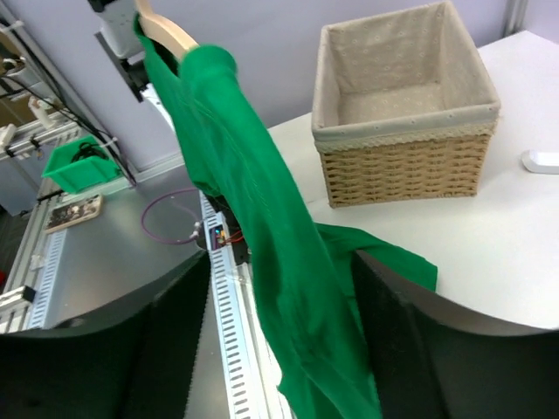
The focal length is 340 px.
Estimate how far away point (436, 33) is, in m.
0.678
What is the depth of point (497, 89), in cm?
71.6
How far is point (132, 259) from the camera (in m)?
0.681
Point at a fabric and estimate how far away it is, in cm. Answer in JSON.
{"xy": [400, 74], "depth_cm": 76.3}
